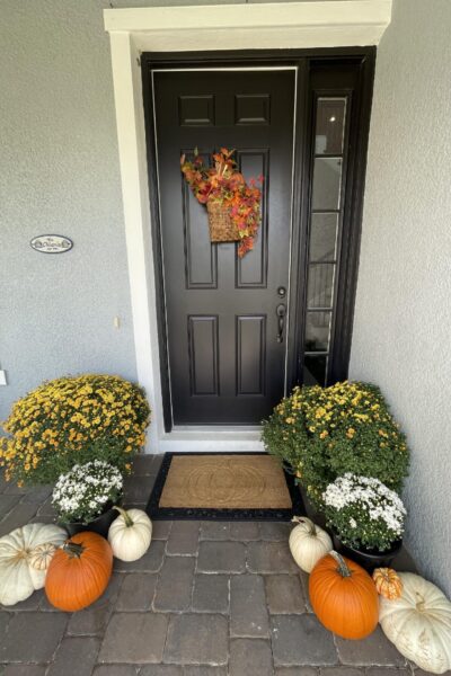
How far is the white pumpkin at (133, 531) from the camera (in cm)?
162.5
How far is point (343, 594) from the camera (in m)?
1.287
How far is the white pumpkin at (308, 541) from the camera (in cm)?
156.1
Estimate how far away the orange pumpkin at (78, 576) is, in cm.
140.6
